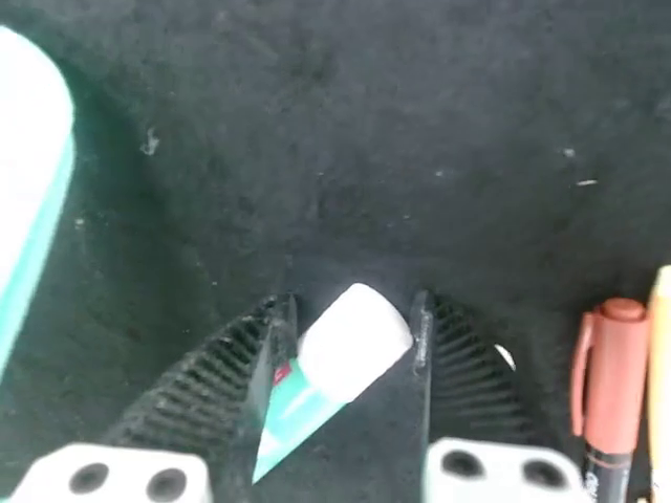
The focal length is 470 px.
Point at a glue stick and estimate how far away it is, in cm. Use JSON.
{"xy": [360, 335], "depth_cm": 12.5}
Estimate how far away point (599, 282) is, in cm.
11.9
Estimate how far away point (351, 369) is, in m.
0.13
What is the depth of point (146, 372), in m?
0.14
